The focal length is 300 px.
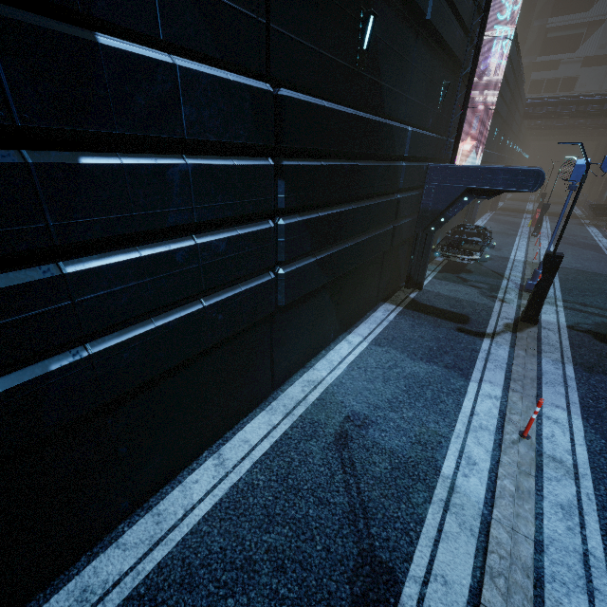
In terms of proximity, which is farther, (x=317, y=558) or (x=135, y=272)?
(x=317, y=558)

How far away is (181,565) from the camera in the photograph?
4.09 meters

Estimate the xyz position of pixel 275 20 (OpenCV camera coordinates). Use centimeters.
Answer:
(-39, -399, 428)

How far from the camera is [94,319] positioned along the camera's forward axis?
3205 millimetres

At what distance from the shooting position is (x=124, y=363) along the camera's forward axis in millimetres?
3625

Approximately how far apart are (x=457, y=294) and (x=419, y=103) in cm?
734

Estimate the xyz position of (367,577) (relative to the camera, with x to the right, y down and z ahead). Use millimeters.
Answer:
(854, 3652, 4051)

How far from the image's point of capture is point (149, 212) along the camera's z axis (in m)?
3.37

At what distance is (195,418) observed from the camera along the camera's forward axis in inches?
204

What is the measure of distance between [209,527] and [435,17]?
12.7 m

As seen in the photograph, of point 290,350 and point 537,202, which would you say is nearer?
point 290,350

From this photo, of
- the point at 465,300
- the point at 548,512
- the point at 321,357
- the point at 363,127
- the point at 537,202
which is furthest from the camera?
the point at 537,202

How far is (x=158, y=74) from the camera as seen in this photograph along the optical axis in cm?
306

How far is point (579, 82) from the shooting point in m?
59.4

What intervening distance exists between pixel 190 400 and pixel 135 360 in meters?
1.54

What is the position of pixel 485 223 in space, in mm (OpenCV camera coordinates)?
(16981, -7493, 28375)

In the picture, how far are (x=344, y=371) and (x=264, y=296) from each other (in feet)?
11.9

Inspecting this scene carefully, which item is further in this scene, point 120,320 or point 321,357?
point 321,357

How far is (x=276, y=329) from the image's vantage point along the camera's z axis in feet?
21.2

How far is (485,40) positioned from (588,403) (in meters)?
14.8

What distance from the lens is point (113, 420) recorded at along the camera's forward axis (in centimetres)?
394

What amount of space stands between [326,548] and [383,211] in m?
8.02

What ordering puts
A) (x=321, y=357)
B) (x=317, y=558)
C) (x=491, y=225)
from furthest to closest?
(x=491, y=225), (x=321, y=357), (x=317, y=558)
